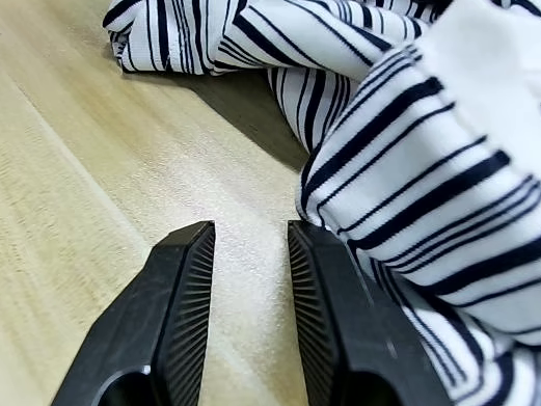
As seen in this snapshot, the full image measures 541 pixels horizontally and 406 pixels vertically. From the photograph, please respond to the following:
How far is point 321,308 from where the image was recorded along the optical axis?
6.5 centimetres

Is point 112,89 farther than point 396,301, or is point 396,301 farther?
point 112,89

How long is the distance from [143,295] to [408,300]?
0.210 ft

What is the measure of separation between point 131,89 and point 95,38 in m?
0.052

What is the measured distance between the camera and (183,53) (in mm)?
145

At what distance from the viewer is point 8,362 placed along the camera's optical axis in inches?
3.24

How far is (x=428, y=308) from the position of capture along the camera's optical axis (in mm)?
79

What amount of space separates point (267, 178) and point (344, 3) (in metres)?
0.064

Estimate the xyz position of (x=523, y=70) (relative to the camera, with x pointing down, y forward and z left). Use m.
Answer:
(-0.029, 0.073, -0.056)

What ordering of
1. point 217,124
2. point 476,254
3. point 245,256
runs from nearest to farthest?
point 476,254 < point 245,256 < point 217,124

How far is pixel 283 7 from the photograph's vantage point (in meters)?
0.106

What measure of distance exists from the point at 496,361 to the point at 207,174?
0.103m

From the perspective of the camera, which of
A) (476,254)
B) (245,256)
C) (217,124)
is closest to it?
(476,254)

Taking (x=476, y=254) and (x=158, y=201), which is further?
(x=158, y=201)

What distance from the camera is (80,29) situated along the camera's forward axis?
17.6cm

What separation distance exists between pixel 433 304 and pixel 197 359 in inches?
2.36

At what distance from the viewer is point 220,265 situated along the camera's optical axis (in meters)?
0.101

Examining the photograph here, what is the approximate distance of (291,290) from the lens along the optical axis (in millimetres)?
97

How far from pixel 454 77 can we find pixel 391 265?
4.6 cm

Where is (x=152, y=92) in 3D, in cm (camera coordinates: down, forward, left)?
(-5.2, 14.8, 5.6)

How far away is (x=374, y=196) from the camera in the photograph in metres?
0.080

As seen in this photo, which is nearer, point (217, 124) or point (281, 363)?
point (281, 363)

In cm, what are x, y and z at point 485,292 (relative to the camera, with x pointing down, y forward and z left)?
(2.0, 7.2, -4.8)
